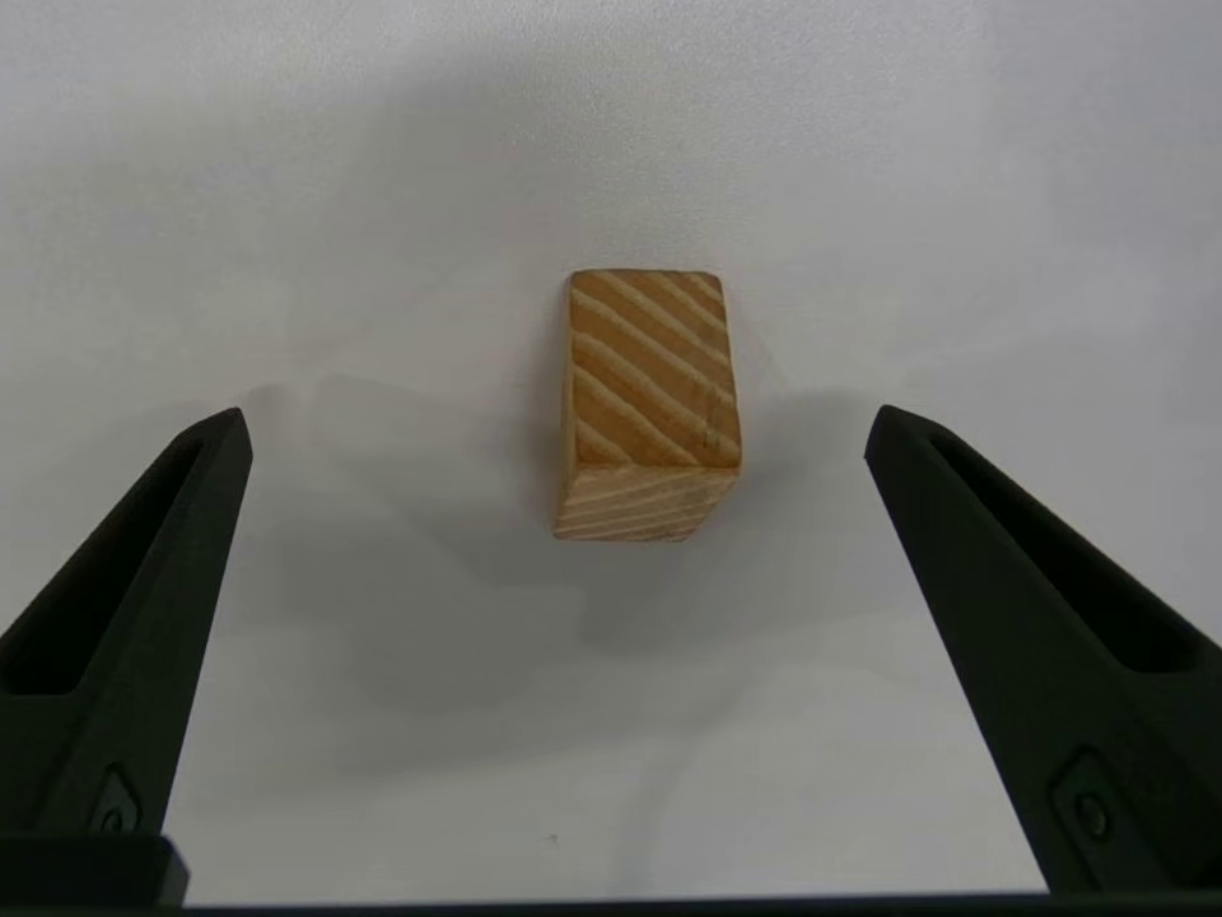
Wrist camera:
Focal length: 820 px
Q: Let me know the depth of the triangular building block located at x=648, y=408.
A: 12.1 centimetres.
